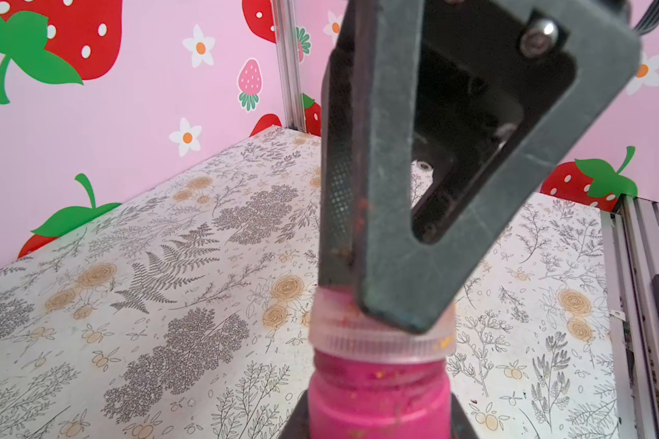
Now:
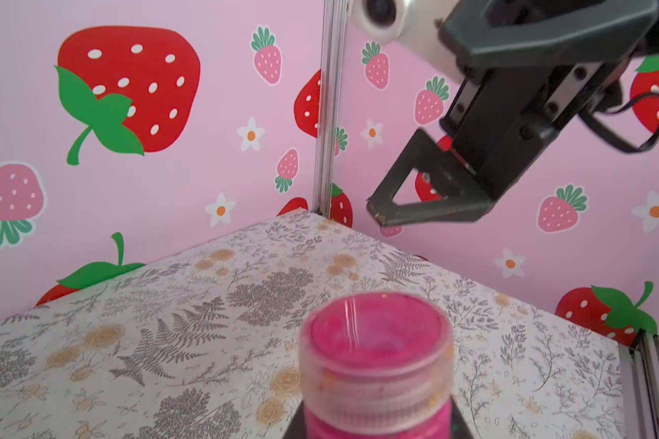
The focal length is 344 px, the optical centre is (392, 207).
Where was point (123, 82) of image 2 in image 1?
out of view
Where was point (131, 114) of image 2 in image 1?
[52, 36]
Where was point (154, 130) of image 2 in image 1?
[85, 52]
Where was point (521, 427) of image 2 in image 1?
[510, 294]
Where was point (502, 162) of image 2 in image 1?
moved
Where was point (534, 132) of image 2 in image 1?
moved
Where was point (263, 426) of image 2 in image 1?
[271, 329]
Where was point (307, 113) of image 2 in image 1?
[260, 14]
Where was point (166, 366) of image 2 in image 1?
[166, 292]
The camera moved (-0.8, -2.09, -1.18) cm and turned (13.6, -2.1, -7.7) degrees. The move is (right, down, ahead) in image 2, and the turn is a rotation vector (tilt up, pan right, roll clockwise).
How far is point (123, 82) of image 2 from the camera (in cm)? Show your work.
Match in image 1: out of view, so can't triangulate
Depth by eye ≈ 48.7 cm
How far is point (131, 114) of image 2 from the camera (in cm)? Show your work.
Match in image 1: (52, 36)
Lens distortion: small, but non-square pixels can throw off triangulation
Depth by eye ≈ 50.6 cm
